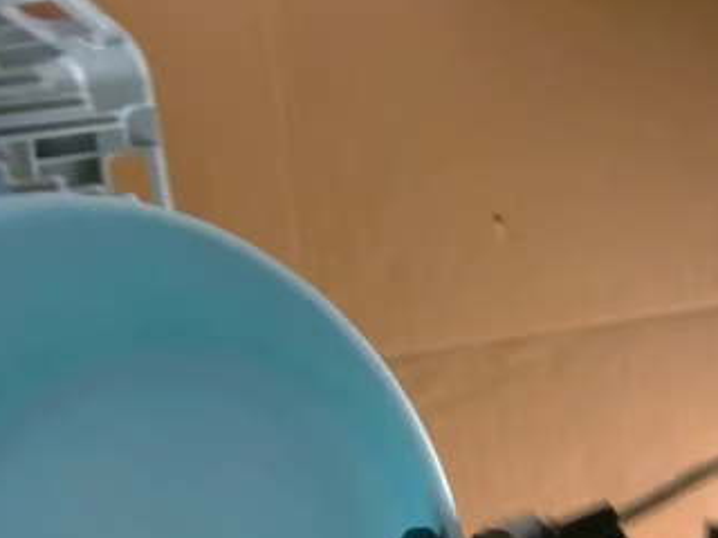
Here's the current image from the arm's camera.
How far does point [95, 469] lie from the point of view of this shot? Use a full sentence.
Point [95, 469] is at a depth of 5.3 inches.
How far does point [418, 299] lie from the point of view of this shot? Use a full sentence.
Point [418, 299] is at a depth of 27.9 inches.
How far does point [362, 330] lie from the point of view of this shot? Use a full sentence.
Point [362, 330] is at a depth of 28.1 inches.
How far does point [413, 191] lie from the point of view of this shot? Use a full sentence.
Point [413, 191] is at a depth of 27.9 inches.
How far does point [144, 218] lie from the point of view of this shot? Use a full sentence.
Point [144, 218] is at a depth of 4.4 inches.
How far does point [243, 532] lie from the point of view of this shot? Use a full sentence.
Point [243, 532] is at a depth of 5.1 inches.
